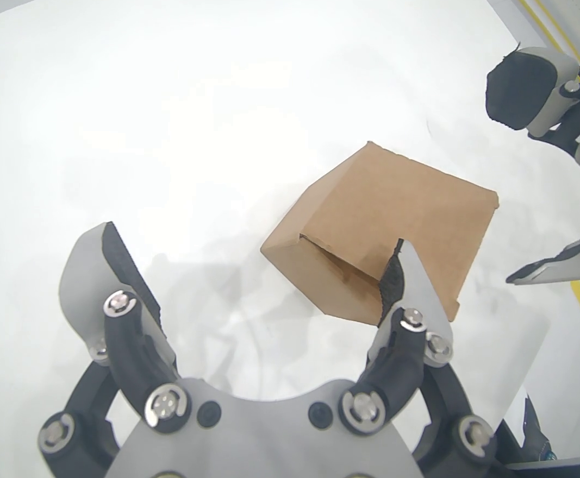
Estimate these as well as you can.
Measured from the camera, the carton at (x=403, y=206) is 14.6 centimetres away.
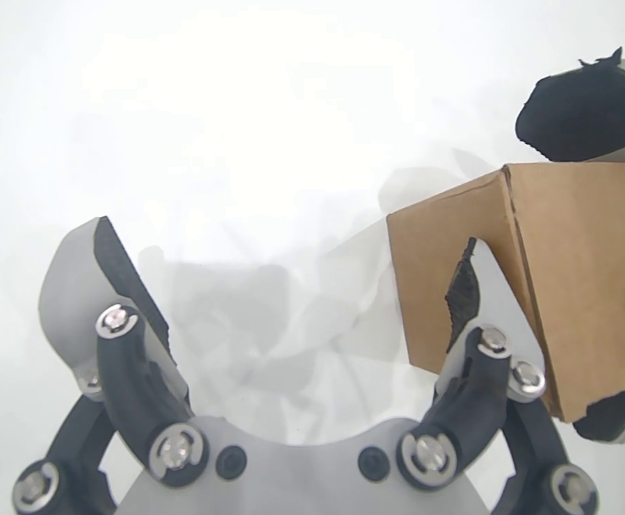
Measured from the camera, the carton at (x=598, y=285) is 11.0 centimetres away.
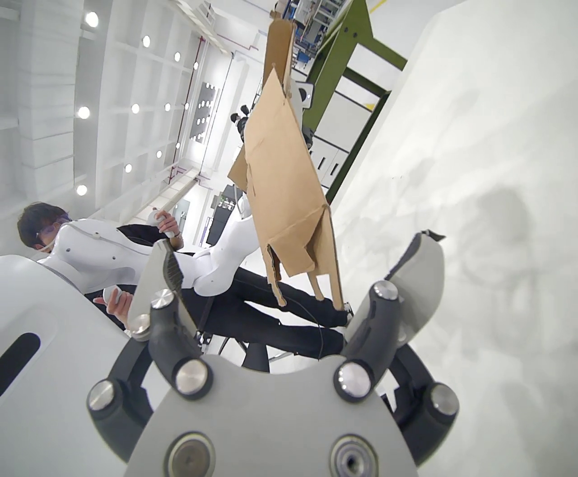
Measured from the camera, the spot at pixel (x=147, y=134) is 602.1 centimetres away.
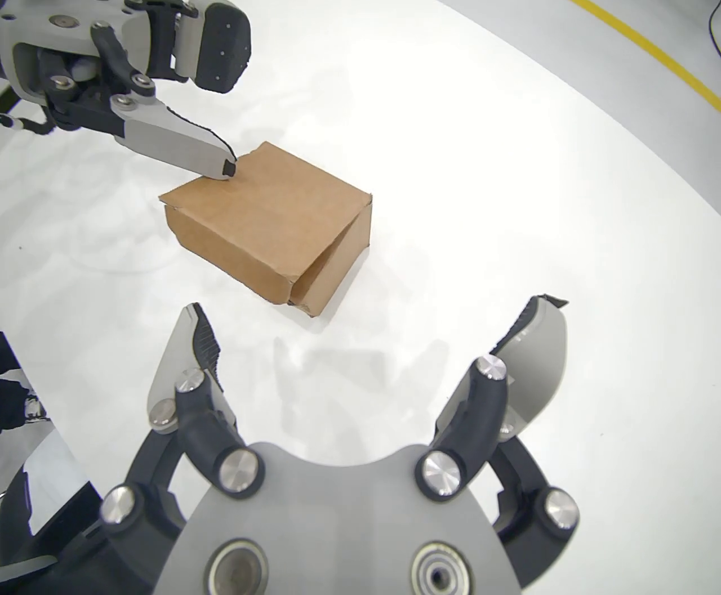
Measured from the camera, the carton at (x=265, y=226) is 13.4 centimetres away.
